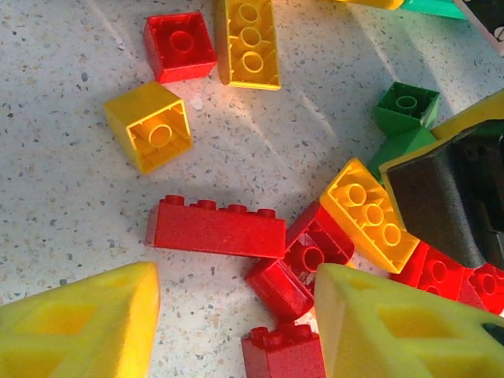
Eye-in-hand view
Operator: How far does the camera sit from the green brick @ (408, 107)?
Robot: 25.1 centimetres
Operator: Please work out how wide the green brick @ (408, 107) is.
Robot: 3.9 centimetres
